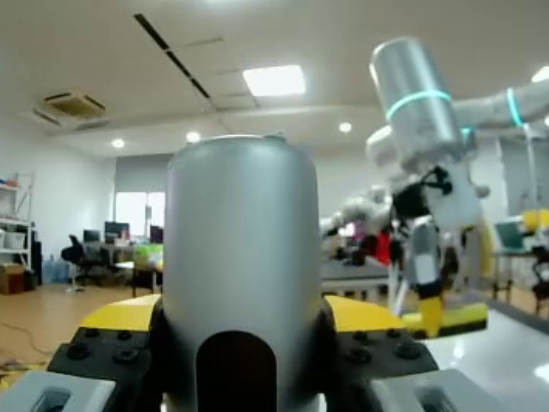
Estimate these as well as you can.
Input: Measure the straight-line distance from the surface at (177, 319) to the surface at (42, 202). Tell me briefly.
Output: My estimate is 5.6 m.
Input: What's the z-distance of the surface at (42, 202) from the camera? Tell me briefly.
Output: Roughly 4.3 m from the viewpoint.
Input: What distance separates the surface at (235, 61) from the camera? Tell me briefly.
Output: It's roughly 3.0 m from the lens.
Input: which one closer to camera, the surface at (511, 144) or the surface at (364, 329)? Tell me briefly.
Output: The closer one is the surface at (364, 329).
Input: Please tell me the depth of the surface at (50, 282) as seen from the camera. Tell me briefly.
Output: 4.3 m, roughly.
